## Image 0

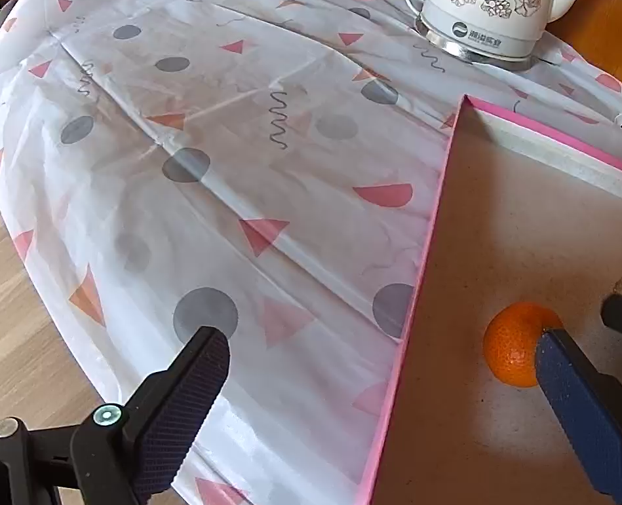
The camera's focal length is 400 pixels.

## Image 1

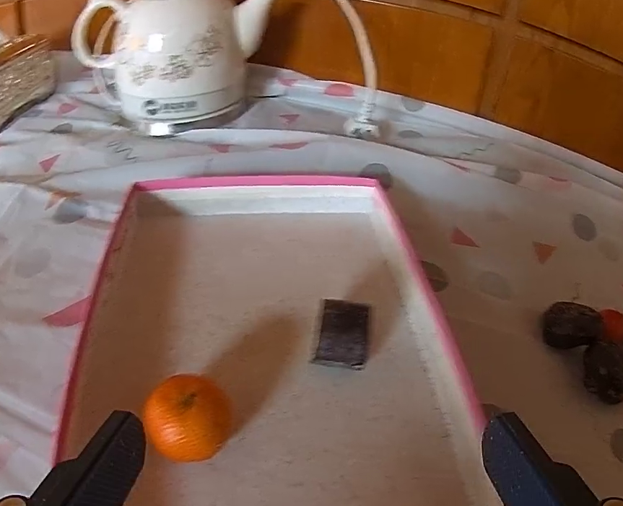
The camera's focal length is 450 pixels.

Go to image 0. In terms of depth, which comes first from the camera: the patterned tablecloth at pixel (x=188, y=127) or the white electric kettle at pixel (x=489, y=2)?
The patterned tablecloth.
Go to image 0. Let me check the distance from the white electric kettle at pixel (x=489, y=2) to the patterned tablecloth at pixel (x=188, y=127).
12.7 inches.
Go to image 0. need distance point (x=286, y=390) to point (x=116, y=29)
15.7 inches.
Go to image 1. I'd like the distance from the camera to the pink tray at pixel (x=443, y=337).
8.8 inches.
